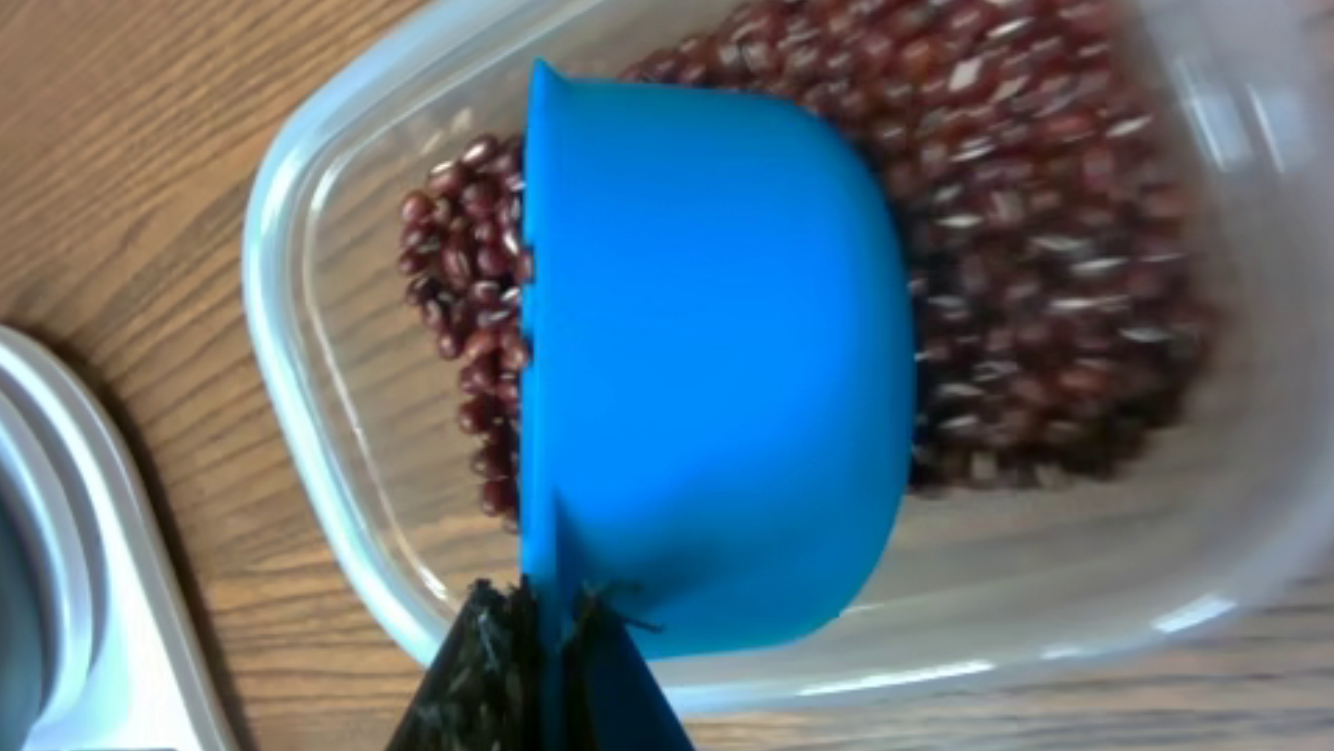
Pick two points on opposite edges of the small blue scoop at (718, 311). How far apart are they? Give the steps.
Real size ≈ 7.6 cm
Edge pixels: (712, 653), (722, 94)
Size in pixels = sqrt((722 - 712)^2 + (653 - 94)^2) = 559 px
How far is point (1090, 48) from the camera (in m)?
0.124
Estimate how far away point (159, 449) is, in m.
0.308
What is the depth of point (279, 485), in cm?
28.2
